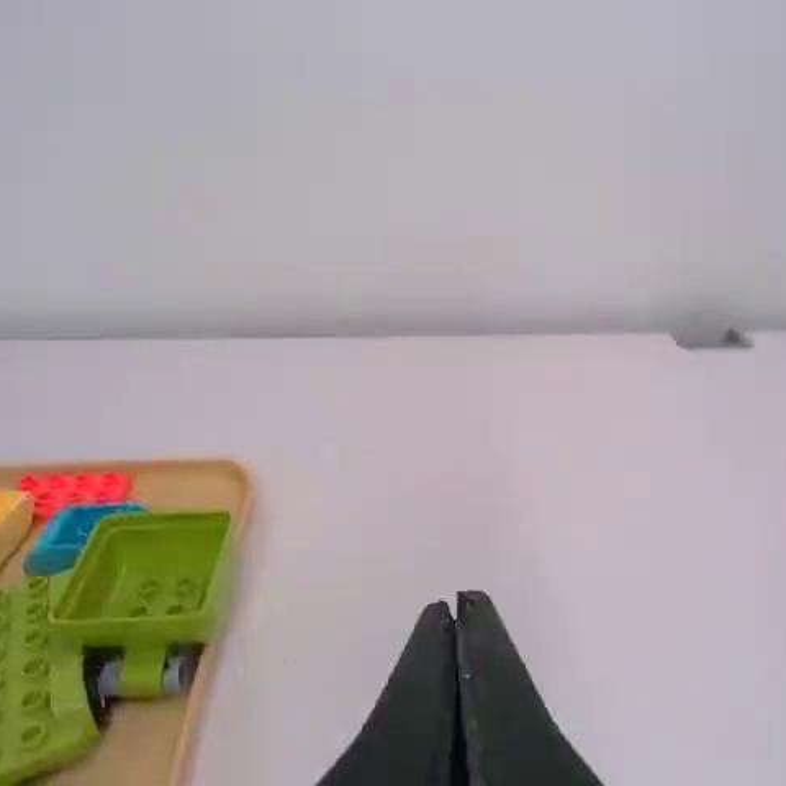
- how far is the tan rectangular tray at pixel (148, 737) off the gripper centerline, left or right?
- 0.127 meters left
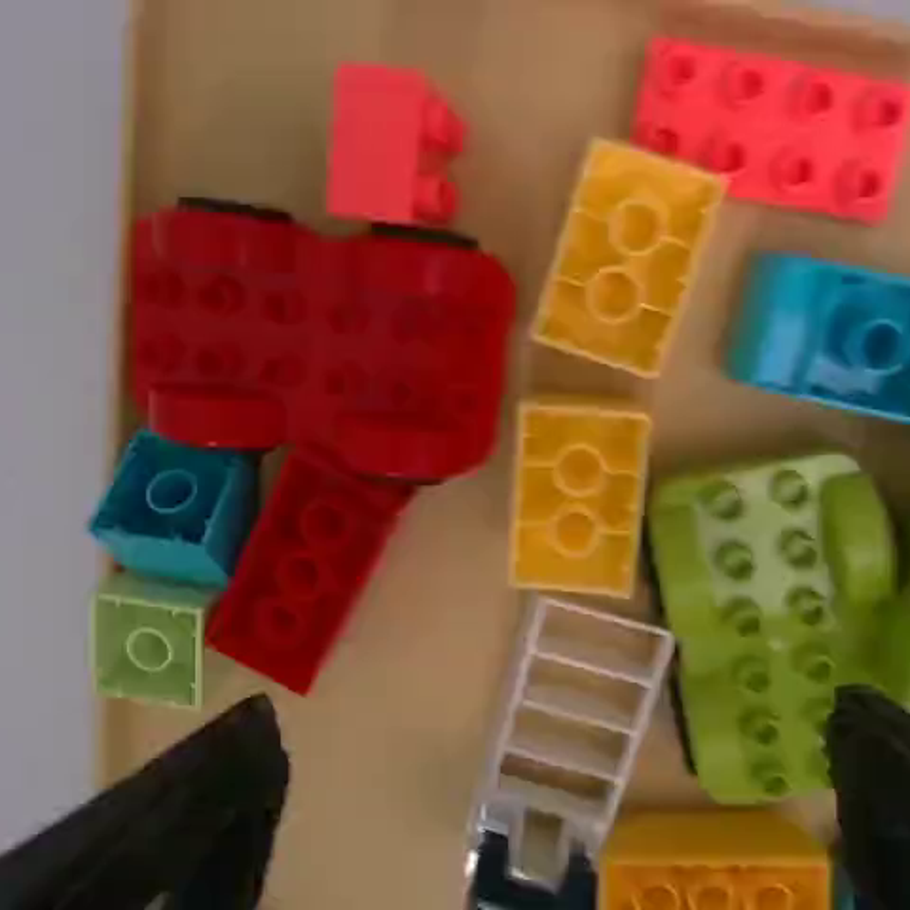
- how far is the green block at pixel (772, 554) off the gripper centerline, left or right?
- 0.055 meters right
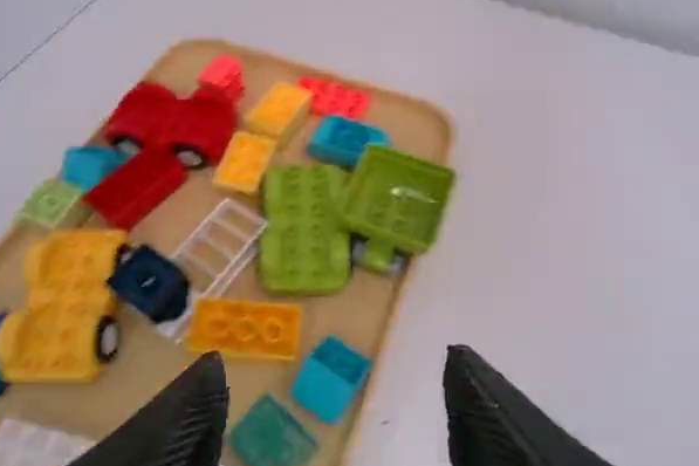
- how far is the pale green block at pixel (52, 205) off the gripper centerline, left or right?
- 0.198 meters left
